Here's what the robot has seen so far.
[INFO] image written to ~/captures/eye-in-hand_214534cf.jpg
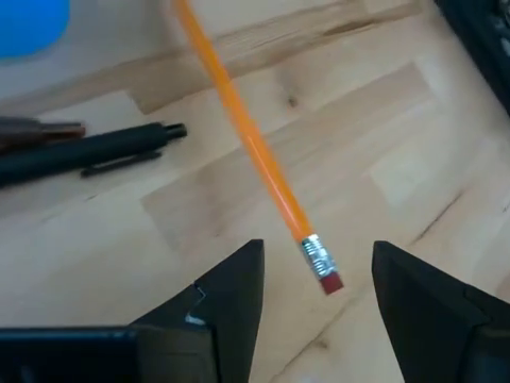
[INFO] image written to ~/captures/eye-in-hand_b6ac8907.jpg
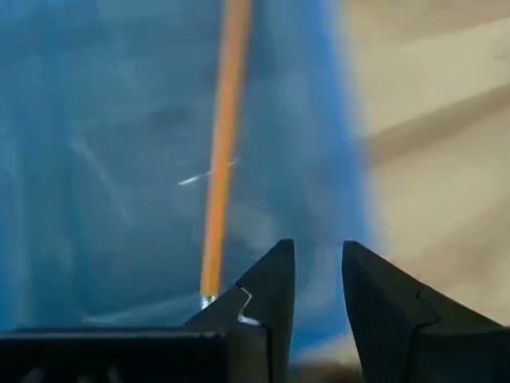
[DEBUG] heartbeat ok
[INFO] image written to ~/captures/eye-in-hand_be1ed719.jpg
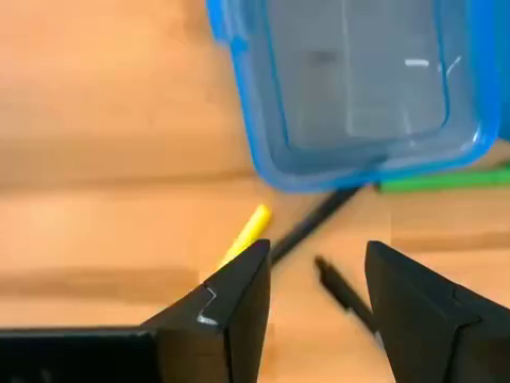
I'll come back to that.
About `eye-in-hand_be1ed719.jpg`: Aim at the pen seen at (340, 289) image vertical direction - Down
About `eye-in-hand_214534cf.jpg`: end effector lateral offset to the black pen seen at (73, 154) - 86mm to the left
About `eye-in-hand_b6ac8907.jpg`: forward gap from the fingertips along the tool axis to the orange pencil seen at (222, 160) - 74mm
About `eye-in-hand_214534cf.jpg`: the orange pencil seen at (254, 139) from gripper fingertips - 77mm
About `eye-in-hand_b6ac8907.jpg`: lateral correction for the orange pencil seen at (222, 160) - Left
